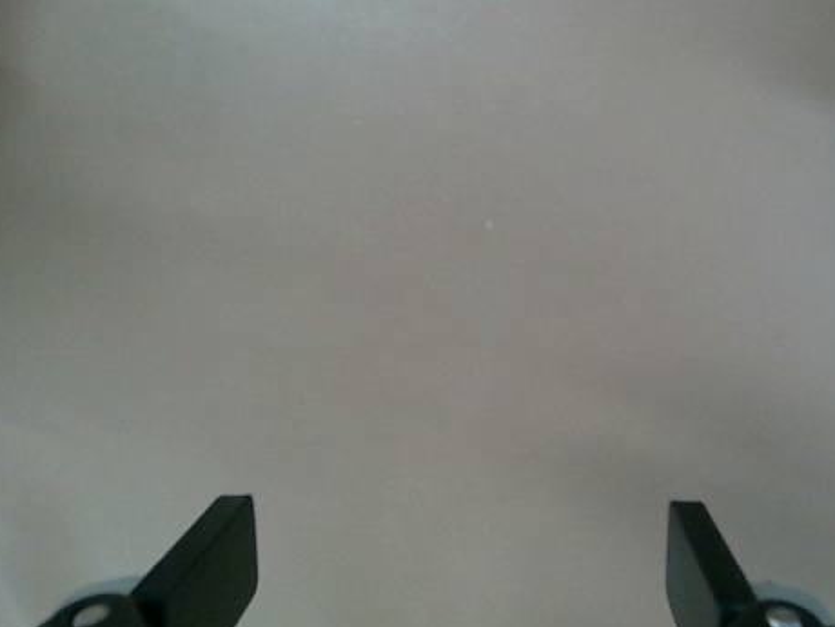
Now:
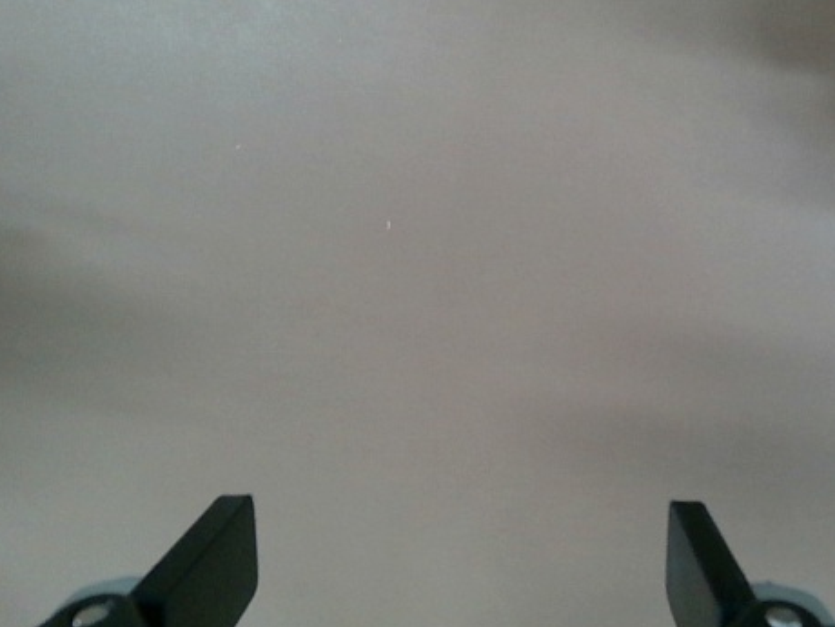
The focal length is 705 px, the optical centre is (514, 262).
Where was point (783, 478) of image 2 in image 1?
[832, 548]
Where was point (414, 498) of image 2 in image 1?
[461, 495]
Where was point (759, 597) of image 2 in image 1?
on the gripper
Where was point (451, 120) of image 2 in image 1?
[571, 132]
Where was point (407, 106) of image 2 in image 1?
[531, 111]
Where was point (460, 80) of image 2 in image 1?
[588, 95]
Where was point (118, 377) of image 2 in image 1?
[200, 322]
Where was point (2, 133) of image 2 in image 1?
[138, 69]
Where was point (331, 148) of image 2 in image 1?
[449, 138]
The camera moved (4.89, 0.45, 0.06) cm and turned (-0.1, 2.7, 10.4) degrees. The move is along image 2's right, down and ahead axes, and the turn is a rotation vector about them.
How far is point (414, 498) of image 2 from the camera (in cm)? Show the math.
Same point in image 1: (461, 495)
Lens distortion: small
Without the rotation = (461, 495) rotated by (0.1, -2.7, -10.4) degrees = (471, 503)
Disparity in x = 471 - 414 = 57 px
Pixels from centre = 471 - 514 = -43 px
Depth = (focal length * move right - pixels from centre * move ahead) / disparity = (705 * 4.89 - (-43) * 0.06) / 57 = (3447.45 - (-2.58)) / 57 = 3450.03 / 57 = 60.5 cm
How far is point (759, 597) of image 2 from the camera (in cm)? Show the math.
Same point in image 1: it moves with the camera, so can't triangulate
Depth by eye ~ 11.4 cm
